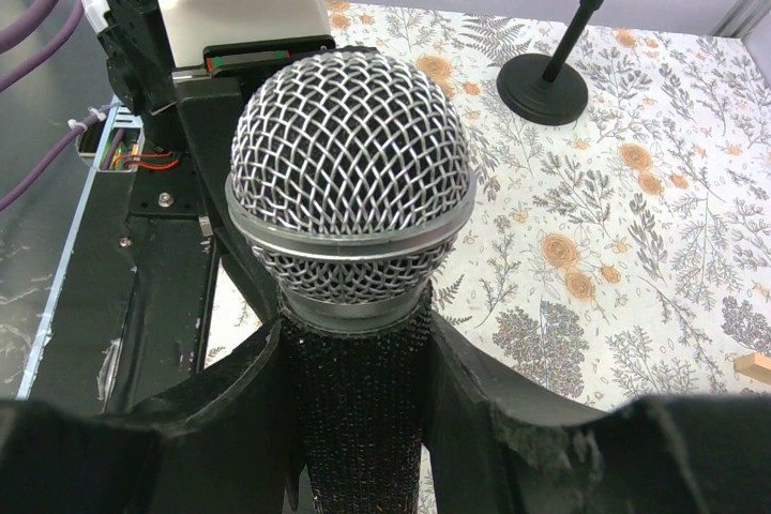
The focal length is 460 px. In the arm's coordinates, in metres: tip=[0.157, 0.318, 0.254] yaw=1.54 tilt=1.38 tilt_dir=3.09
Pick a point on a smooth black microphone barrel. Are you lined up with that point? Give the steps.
Smooth black microphone barrel: at (359, 372)
Where the gripper would land if lowered vertically: (359, 319)
Error right in the image ≈ -0.003 m
Error up in the image ≈ -0.027 m
Image right, in the arm's axes = (cos(yaw), sin(yaw)) = (cos(1.54), sin(1.54)) = (0.031, 1.000)
Image up, in the arm's axes = (-sin(yaw), cos(yaw)) = (-1.000, 0.031)
Move = error right · image right + error up · image up = -0.003 · (0.031, 1.000) + (-0.027) · (-1.000, 0.031) = (0.027, -0.004) m
New position = tip + move = (0.157, 0.318) + (0.027, -0.004) = (0.184, 0.314) m
Distance to move = √(0.027² + (-0.004)²) = 0.027 m
Lined up (within 0.02 m)? 0.027 ≥ 0.02, so no
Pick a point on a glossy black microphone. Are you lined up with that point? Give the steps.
Glossy black microphone: at (349, 187)
Where the gripper would land if lowered vertically: (359, 319)
Error right in the image ≈ -0.008 m
Error up in the image ≈ -0.008 m, ignoring height (the point only appears above the landing spot because of the viewpoint)
Image right, in the arm's axes = (cos(yaw), sin(yaw)) = (cos(1.54), sin(1.54)) = (0.031, 1.000)
Image up, in the arm's axes = (-sin(yaw), cos(yaw)) = (-1.000, 0.031)
Move = error right · image right + error up · image up = -0.008 · (0.031, 1.000) + (-0.008) · (-1.000, 0.031) = (0.008, -0.008) m
New position = tip + move = (0.157, 0.318) + (0.008, -0.008) = (0.165, 0.310) m
Distance to move = √(0.008² + (-0.008)²) = 0.011 m
Lined up (within 0.02 m)? 0.011 < 0.02, so yes
